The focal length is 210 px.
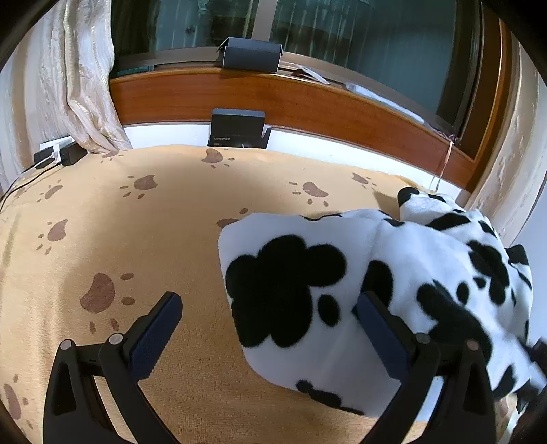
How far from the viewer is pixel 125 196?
254 millimetres

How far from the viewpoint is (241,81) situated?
0.362 m

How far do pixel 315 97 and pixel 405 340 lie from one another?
0.490 m

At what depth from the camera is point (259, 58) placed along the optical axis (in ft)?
1.061

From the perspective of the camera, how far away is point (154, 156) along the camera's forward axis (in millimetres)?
341

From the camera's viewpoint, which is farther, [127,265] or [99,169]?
[99,169]

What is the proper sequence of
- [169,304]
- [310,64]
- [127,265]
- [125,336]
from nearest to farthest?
[125,336], [169,304], [127,265], [310,64]

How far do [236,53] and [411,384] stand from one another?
50.8 centimetres

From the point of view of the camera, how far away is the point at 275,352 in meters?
0.108

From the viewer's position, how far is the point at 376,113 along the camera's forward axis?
425 mm

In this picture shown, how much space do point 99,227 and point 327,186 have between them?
371mm

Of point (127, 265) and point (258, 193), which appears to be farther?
point (258, 193)

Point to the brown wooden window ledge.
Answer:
(307,102)

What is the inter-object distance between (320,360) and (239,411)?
0.077m

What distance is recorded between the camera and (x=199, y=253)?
0.701ft

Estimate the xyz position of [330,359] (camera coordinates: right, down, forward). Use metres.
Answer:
(0.033, 0.071, 0.098)

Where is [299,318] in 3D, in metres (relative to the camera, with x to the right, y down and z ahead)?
(0.016, 0.049, 0.111)

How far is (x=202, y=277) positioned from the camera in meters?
0.193
